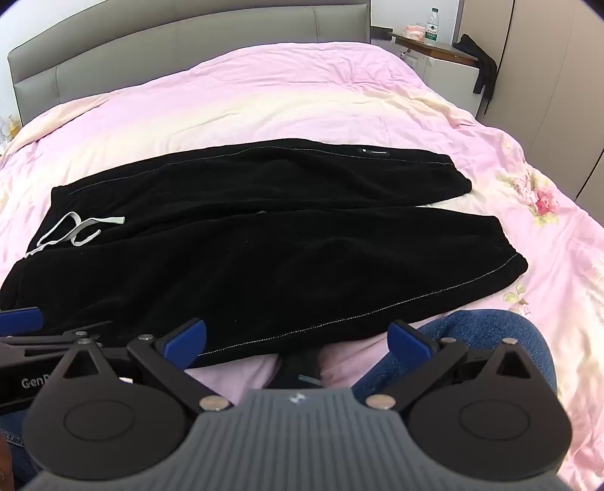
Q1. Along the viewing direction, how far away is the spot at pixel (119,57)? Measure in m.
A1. 0.796 m

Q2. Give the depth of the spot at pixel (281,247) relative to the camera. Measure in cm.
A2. 34.7 cm

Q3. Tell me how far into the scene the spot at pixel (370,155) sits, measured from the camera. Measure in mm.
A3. 522 mm

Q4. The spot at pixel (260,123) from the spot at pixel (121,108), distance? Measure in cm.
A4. 51.8 cm

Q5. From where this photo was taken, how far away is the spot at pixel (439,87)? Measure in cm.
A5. 122.8 cm

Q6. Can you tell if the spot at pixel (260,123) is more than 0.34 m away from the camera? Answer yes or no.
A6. yes

